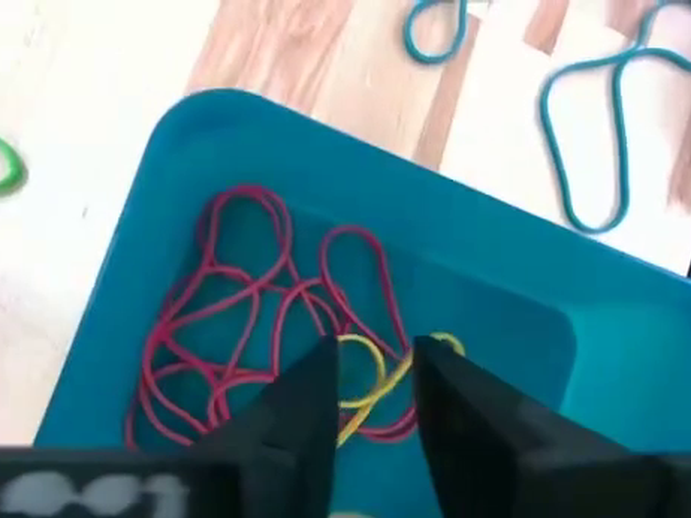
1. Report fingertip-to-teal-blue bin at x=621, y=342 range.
approximately 134mm
